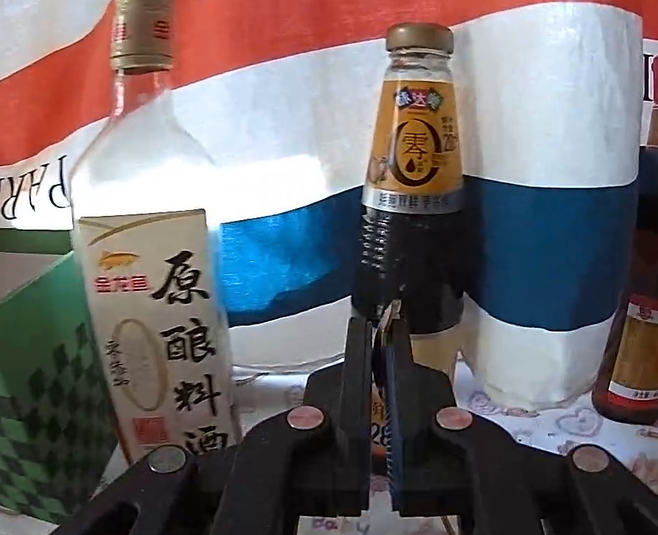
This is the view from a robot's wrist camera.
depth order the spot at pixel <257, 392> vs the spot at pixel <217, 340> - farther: the spot at pixel <257, 392>
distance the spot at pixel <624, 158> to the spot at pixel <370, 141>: 4.9 inches
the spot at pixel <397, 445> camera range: 3.0 inches
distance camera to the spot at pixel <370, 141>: 8.6 inches
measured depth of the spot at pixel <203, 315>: 7.6 inches
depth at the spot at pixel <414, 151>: 7.4 inches
